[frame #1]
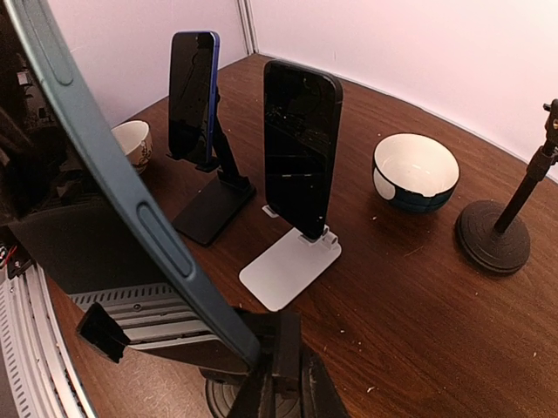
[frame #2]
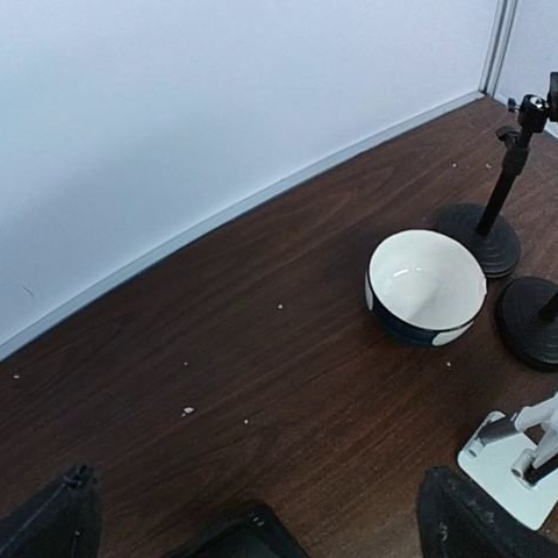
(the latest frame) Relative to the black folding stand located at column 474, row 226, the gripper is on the left.
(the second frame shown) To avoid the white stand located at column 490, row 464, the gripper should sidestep left.
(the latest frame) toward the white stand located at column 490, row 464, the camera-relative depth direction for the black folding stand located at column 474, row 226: closer
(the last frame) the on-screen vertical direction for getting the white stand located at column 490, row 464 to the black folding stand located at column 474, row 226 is up
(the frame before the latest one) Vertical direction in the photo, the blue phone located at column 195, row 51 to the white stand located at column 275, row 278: down.
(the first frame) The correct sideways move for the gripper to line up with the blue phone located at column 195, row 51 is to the left.
